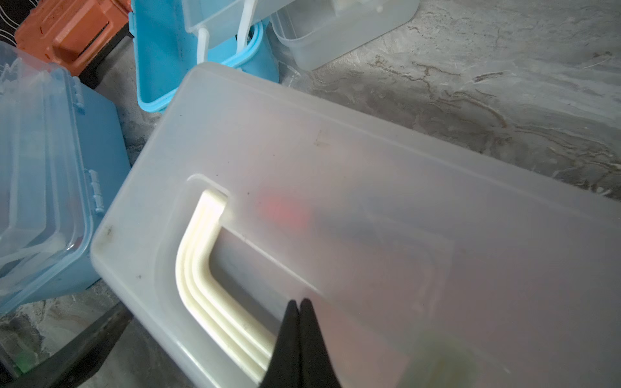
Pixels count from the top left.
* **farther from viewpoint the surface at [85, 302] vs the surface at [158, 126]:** surface at [85, 302]
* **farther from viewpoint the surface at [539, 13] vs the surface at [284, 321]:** surface at [539, 13]
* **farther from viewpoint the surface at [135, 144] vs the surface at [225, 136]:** surface at [135, 144]
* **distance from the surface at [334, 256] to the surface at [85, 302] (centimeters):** 37
